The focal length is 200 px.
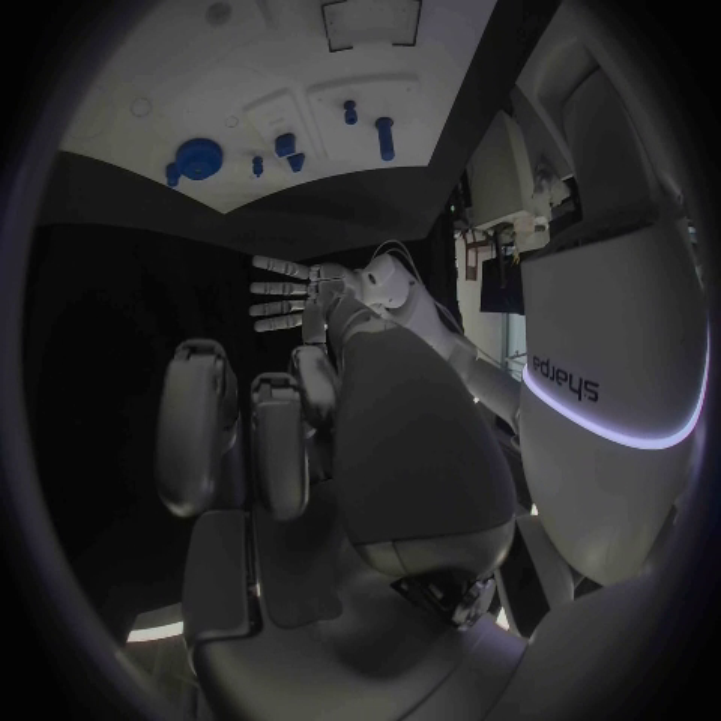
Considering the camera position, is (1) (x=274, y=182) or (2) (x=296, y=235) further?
(2) (x=296, y=235)

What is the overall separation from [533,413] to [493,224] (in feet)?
4.355

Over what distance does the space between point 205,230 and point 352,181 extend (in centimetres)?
32.8

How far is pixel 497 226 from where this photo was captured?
3.453 feet

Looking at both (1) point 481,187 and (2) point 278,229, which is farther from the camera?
(1) point 481,187

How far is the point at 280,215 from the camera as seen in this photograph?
1.262 ft

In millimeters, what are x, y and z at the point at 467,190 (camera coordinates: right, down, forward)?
(782, -953, 1099)

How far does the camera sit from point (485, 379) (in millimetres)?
461

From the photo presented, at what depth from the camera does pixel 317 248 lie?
26.11 inches

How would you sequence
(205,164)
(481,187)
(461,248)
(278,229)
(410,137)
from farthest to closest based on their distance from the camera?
(461,248), (481,187), (278,229), (410,137), (205,164)

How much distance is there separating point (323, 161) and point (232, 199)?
0.173 meters

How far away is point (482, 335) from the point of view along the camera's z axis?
304.2 centimetres

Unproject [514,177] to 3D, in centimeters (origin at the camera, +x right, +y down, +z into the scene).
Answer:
(90.3, -83.2, 76.2)

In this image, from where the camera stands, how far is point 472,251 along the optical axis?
8.240 ft

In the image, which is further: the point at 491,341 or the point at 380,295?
the point at 491,341

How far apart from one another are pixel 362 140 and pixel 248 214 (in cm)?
26.7

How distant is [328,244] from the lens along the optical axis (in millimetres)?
640

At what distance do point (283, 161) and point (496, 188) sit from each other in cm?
132.6

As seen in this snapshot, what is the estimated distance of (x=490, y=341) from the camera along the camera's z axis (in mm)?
3103

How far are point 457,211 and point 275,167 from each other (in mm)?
1844

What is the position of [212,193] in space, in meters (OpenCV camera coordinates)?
(-0.232, -0.217, 0.236)

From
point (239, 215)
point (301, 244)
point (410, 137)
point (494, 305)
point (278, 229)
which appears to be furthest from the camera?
point (494, 305)

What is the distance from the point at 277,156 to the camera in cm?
21.0
